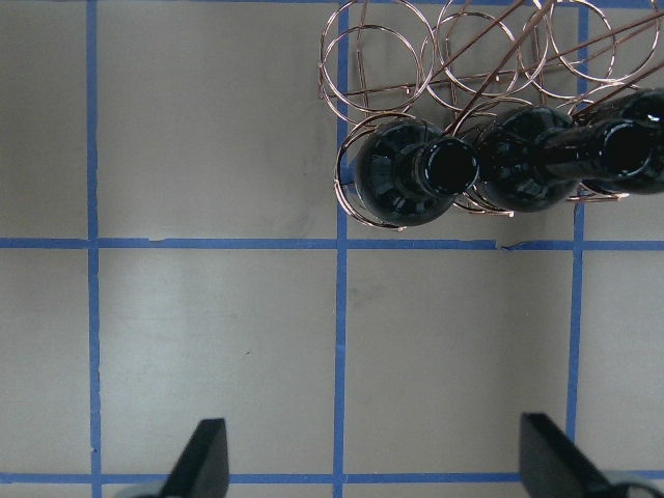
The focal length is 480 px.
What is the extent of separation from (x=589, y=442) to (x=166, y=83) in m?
0.557

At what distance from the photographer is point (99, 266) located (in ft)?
1.546

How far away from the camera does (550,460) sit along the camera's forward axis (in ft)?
0.407

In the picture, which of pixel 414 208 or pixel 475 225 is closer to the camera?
pixel 414 208

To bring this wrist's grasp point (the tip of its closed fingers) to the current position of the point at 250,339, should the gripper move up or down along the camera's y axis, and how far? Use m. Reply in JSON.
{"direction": "down", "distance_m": 0.034}

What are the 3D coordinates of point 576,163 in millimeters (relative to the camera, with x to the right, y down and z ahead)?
(122, -42, 246)

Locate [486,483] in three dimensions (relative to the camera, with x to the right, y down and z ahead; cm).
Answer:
(15.2, 24.5, 49.1)

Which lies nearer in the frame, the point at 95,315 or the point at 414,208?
the point at 414,208

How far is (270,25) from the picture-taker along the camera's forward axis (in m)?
0.462

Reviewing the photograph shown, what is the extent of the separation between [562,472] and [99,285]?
45.9 cm

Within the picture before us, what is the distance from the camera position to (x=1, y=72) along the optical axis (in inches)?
18.07

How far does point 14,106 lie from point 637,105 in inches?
20.93

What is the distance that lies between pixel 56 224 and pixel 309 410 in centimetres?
31.0

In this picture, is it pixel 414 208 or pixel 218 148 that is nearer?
pixel 414 208

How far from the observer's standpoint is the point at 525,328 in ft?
1.585

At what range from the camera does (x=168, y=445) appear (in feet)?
1.582

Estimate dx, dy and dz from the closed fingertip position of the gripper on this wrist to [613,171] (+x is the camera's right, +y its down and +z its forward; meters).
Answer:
(0.118, -0.095, 0.063)

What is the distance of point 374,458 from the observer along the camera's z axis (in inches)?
19.20

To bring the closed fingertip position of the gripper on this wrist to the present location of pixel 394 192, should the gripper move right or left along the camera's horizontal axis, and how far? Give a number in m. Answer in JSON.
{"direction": "right", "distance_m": 0.024}

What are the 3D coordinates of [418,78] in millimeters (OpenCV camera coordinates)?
(77, -162, 462)

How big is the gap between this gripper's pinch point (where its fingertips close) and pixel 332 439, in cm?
35.4

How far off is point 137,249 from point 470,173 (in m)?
0.361

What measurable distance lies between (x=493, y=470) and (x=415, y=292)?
202mm

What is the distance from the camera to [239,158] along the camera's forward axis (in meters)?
0.468

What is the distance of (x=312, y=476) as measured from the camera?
487 mm
